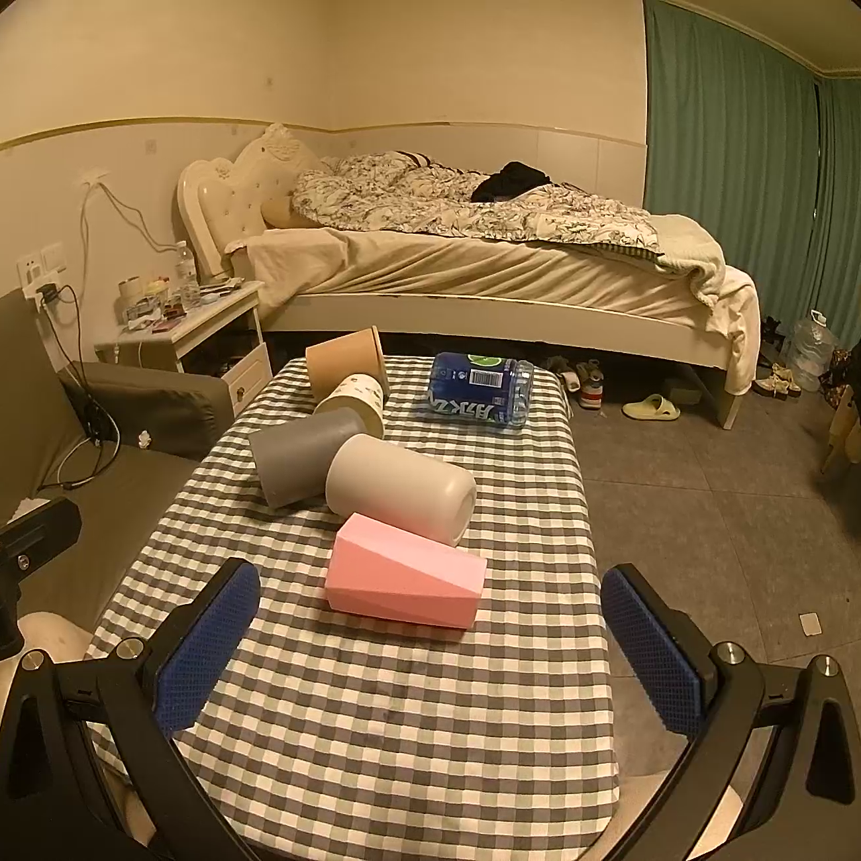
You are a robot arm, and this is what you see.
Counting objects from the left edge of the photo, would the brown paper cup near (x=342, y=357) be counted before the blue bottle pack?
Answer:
yes
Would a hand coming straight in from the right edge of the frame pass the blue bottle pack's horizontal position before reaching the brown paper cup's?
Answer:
yes
